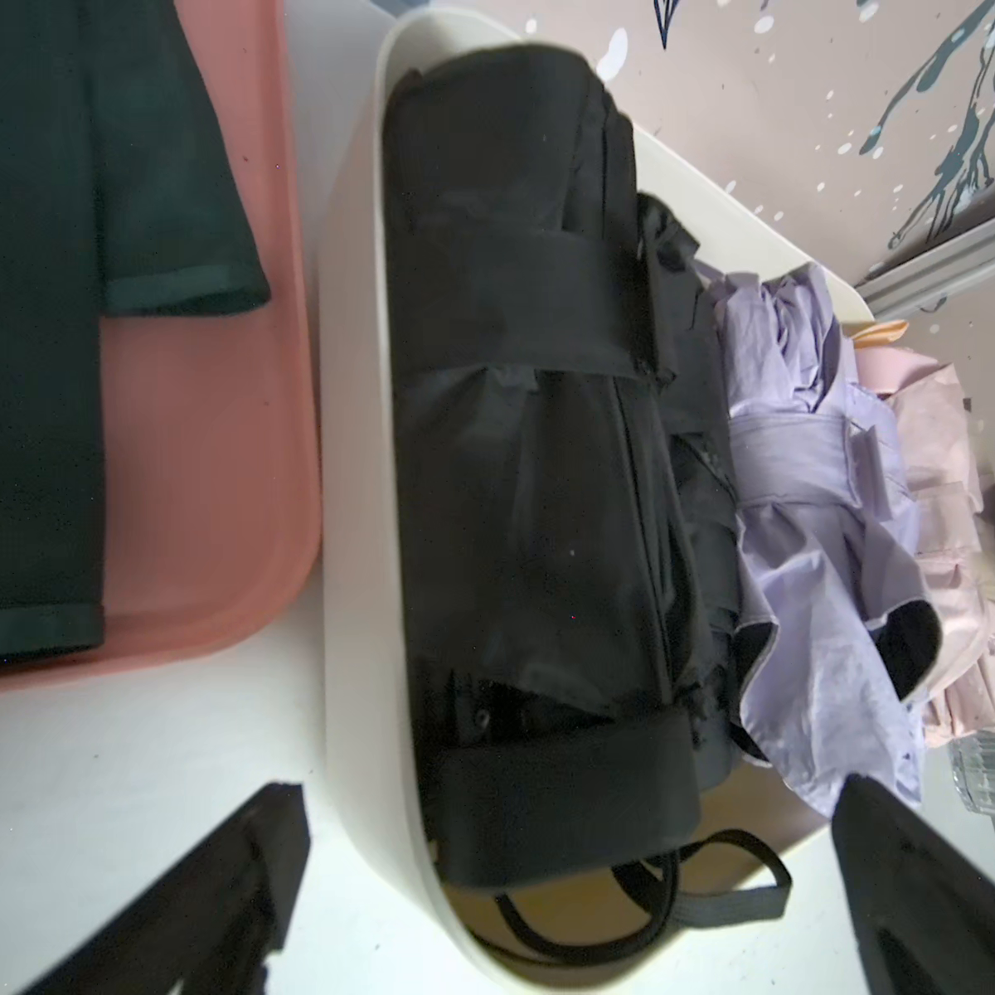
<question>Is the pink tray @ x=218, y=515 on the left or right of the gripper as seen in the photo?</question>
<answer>Left</answer>
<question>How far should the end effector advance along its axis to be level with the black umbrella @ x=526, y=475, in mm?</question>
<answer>Around 43 millimeters</answer>
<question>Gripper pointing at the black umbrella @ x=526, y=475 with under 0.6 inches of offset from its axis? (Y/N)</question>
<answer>N</answer>
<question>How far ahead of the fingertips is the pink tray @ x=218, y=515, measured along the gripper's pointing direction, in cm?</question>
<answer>Around 7.5 centimeters</answer>
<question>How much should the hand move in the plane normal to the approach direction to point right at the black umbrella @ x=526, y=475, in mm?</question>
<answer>10 millimeters left and 37 millimeters up</answer>
